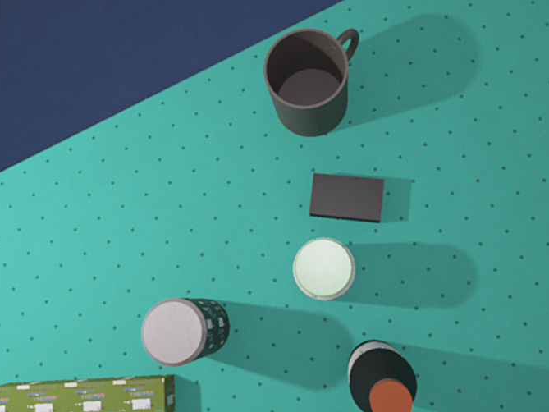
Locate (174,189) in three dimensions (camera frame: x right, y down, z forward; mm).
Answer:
(-124, -21, 696)

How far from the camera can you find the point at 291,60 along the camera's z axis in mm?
659

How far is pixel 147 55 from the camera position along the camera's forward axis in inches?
67.75

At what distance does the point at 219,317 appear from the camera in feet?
2.003

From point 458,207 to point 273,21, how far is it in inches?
47.23

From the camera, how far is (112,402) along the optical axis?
623 millimetres

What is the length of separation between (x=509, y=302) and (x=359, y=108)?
0.285m

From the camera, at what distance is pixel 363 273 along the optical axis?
650mm

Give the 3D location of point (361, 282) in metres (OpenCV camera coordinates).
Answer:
(0.102, 0.089, 0.649)

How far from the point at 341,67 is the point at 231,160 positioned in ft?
0.573

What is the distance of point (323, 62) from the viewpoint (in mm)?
669

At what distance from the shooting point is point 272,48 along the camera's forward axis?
0.600m

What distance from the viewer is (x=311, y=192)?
648 millimetres

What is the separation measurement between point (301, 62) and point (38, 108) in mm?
1312

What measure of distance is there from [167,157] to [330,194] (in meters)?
0.213

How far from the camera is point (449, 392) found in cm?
61.7

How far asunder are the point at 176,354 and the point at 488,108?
45.5cm

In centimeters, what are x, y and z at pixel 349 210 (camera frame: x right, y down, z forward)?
(8.7, 0.5, 63.9)
